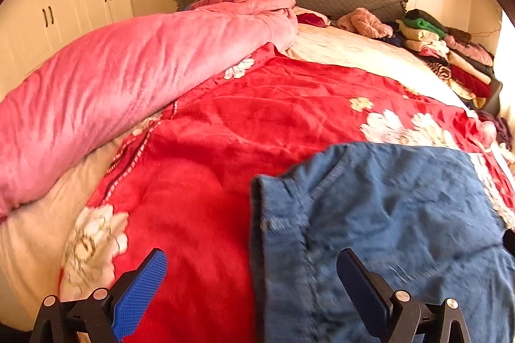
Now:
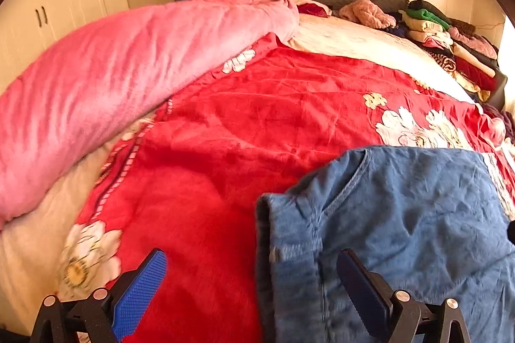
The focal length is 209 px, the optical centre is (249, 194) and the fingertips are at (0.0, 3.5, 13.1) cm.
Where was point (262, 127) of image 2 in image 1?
[258, 126]
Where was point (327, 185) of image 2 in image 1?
[311, 169]
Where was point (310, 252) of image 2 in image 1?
[296, 225]
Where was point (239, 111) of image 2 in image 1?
[238, 112]
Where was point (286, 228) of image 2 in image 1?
[275, 202]
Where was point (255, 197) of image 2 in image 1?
[249, 181]
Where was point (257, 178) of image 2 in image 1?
[252, 168]
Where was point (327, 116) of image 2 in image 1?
[315, 117]
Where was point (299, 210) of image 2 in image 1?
[286, 188]
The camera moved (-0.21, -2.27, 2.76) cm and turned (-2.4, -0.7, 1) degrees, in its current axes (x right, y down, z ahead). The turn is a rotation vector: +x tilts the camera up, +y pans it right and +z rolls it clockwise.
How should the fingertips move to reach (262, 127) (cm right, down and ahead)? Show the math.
Match in image 1: (258, 126)
Lens distortion: small
Corrected for the turn = (258, 126) rotated by (2.4, 0.7, -1) degrees = (259, 116)
Shift in y = 116 - 127 = -11 px
Pixels from centre = 116 - 194 = -78 px
Depth = (focal length * move down - pixels from centre * move ahead) / shift = (209 * (-2.27) - (-78) * 2.76) / (-11) = (-474.43 - (-215.28)) / (-11) = -259.15 / (-11) = 23.6 cm
Right of the camera: about 1.5 cm
Down from the camera: about -7.8 cm
From the fingertips = (right, down, depth) - fingertips = (1.5, -7.8, 23.6) - (0.0, 3.5, 13.1) = (1.5, -11.3, 10.5) cm
Between the fingers? no
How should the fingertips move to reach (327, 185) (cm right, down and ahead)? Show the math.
Match in image 1: (311, 169)
Lens distortion: small
Corrected for the turn = (311, 169) rotated by (2.4, 0.7, -1) degrees = (314, 159)
Shift in y = 159 - 185 = -26 px
Pixels from centre = 159 - 194 = -35 px
Depth = (focal length * move down - pixels from centre * move ahead) / shift = (209 * (-2.27) - (-35) * 2.76) / (-26) = (-474.43 - (-96.6)) / (-26) = -377.83 / (-26) = 14.5 cm
Right of the camera: about 5.7 cm
Down from the camera: about -0.6 cm
From the fingertips = (right, down, depth) - fingertips = (5.7, -0.6, 14.5) - (0.0, 3.5, 13.1) = (5.7, -4.1, 1.4) cm
Between the fingers? no
